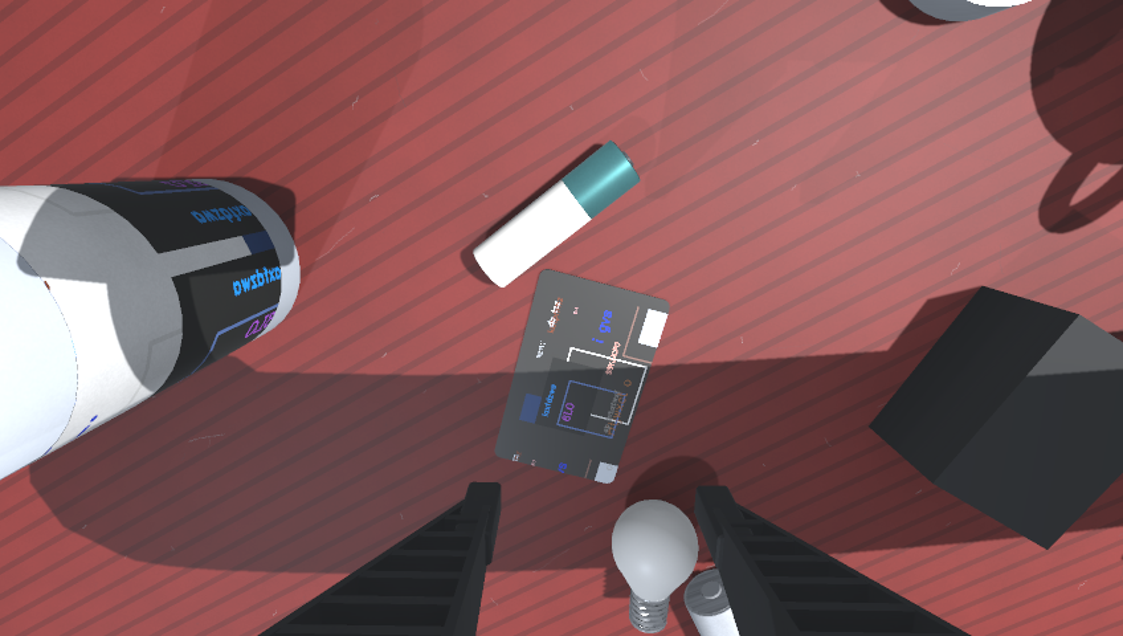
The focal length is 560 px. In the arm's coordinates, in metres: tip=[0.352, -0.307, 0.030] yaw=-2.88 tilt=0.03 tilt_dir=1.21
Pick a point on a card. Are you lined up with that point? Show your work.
Card: at (579, 375)
Spot straight below the gripper: (587, 359)
Offset right in the picture ~ -0.003 m
Offset up in the picture ~ -0.007 m
Picture right, in the arm's axes = (cos(yaw), sin(yaw)) = (cos(-2.88), sin(-2.88)) = (-0.966, -0.259)
Picture up, in the arm's axes = (-sin(yaw), cos(yaw)) = (0.259, -0.966)
Move = offset right * picture right + offset up * picture up = -0.003 * (-0.966, -0.259) + (-0.007) * (0.259, -0.966) = (0.001, 0.008) m
Goal = tip + move = (0.352, -0.307) + (0.001, 0.008) = (0.353, -0.299) m
Length of the move = sqrt(0.001**2 + 0.008**2) = 0.008 m
Lined up (within 0.02 m)? 0.008 < 0.02, so yes
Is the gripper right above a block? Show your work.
Block: at (1015, 414)
Spot straight below the gripper: (587, 359)
Offset right in the picture ~ 0.143 m
Offset up in the picture ~ -0.001 m
Picture right, in the arm's axes = (cos(yaw), sin(yaw)) = (cos(-2.88), sin(-2.88)) = (-0.966, -0.259)
Picture up, in the arm's axes = (-sin(yaw), cos(yaw)) = (0.259, -0.966)
Move = offset right * picture right + offset up * picture up = 0.143 * (-0.966, -0.259) + (-0.001) * (0.259, -0.966) = (-0.138, -0.036) m
Goal = tip + move = (0.352, -0.307) + (-0.138, -0.036) = (0.214, -0.343) m
Length of the move = sqrt((-0.138)**2 + (-0.036)**2) = 0.143 m
Lined up (within 0.02 m)? 0.143 >= 0.02, so no
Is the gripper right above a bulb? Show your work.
Bulb: at (653, 558)
Spot straight below the gripper: (587, 359)
Offset right in the picture ~ 0.027 m
Offset up in the picture ~ -0.069 m
Picture right, in the arm's axes = (cos(yaw), sin(yaw)) = (cos(-2.88), sin(-2.88)) = (-0.966, -0.259)
Picture up, in the arm's axes = (-sin(yaw), cos(yaw)) = (0.259, -0.966)
Move = offset right * picture right + offset up * picture up = 0.027 * (-0.966, -0.259) + (-0.069) * (0.259, -0.966) = (-0.044, 0.060) m
Goal = tip + move = (0.352, -0.307) + (-0.044, 0.060) = (0.308, -0.247) m
Length of the move = sqrt((-0.044)**2 + 0.060**2) = 0.074 m
Lined up (within 0.02 m)? 0.074 >= 0.02, so no
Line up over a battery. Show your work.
Battery: at (556, 213)
Spot straight below the gripper: (587, 359)
Offset right in the picture ~ -0.013 m
Offset up in the picture ~ 0.060 m
Picture right, in the arm's axes = (cos(yaw), sin(yaw)) = (cos(-2.88), sin(-2.88)) = (-0.966, -0.259)
Picture up, in the arm's axes = (-sin(yaw), cos(yaw)) = (0.259, -0.966)
Move = offset right * picture right + offset up * picture up = -0.013 * (-0.966, -0.259) + 0.060 * (0.259, -0.966) = (0.028, -0.055) m
Goal = tip + move = (0.352, -0.307) + (0.028, -0.055) = (0.380, -0.362) m
Length of the move = sqrt(0.028**2 + (-0.055)**2) = 0.062 m
Lined up to begin with (within 0.02 m)? 0.062 >= 0.02, so no
